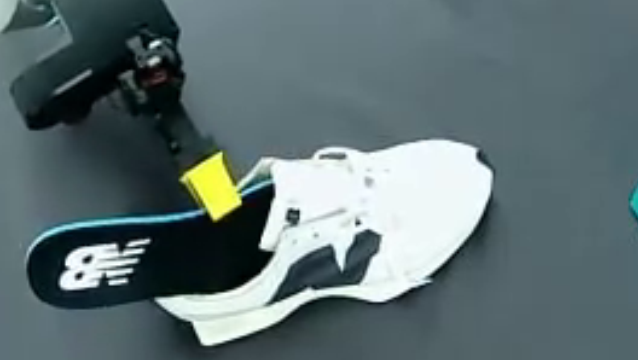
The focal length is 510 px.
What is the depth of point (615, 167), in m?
0.419
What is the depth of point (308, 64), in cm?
52.3
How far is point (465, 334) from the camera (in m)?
0.394
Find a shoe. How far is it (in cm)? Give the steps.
Position in the image: (366, 225)
Opposite edges: (305, 160), (339, 295)
Size in pixels = √((339 - 305)² + (295 - 160)²) = 139 px
True size ≈ 10.8 cm
Depth = focal length × true size / size in pixels = 510 × 10.8 / 139 = 39.6 cm
